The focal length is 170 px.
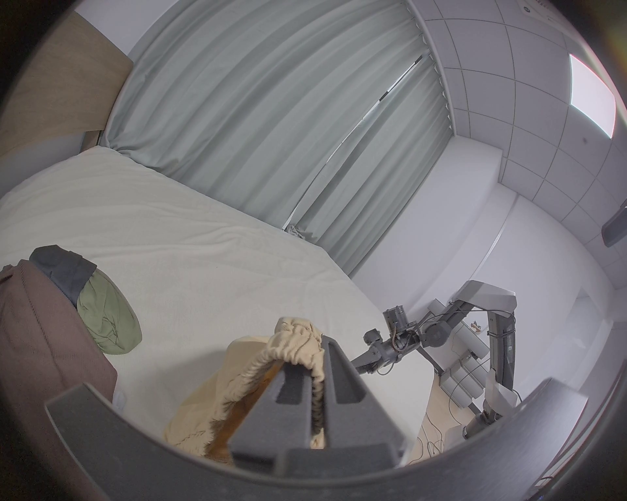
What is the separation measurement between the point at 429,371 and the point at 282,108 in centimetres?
186.9

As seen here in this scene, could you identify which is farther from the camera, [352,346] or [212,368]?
[352,346]

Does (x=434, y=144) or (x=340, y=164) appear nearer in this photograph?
(x=340, y=164)

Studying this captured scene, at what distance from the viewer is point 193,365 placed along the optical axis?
0.222 m

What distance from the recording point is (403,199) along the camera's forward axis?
199.3cm

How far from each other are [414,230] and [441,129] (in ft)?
4.758

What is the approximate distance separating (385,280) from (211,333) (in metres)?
2.160

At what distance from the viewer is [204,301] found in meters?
0.354

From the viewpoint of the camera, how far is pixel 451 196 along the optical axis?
1762 mm

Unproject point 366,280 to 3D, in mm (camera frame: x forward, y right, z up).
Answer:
(2245, 724, -412)

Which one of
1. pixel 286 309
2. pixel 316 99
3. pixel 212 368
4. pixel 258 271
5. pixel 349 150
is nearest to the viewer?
pixel 212 368

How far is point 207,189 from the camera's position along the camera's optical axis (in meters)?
0.950

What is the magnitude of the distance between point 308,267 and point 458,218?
2.035 metres

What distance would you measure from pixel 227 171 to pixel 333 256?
54.80 inches

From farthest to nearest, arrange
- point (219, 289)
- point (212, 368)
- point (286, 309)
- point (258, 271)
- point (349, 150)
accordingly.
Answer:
point (349, 150) → point (258, 271) → point (286, 309) → point (219, 289) → point (212, 368)

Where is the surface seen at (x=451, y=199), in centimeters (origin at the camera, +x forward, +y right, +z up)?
(176.6, 178.4, 66.2)

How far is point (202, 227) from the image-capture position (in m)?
0.611

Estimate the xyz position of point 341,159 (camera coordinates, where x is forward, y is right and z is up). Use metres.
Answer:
(1.272, 0.232, 0.742)

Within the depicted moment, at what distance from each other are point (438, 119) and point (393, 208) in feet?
4.439

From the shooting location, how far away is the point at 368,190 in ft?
5.364

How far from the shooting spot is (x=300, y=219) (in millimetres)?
1496

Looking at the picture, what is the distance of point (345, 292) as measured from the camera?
1075 mm
